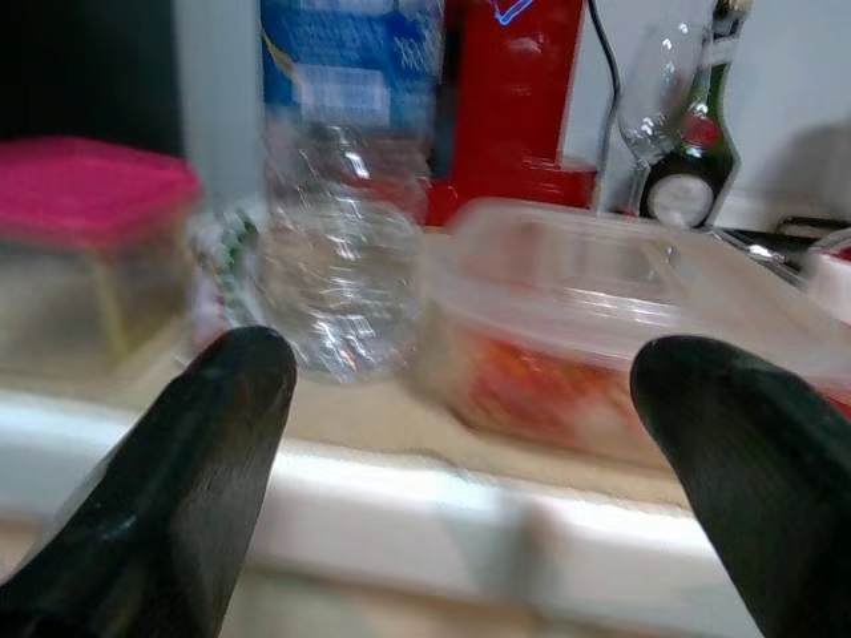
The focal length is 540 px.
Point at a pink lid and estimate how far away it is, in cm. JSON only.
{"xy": [72, 192], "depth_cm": 16.6}
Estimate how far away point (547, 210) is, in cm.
27.8
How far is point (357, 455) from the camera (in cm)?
16.8
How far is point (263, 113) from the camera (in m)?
0.166
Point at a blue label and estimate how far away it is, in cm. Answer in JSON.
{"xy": [343, 60], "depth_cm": 15.3}
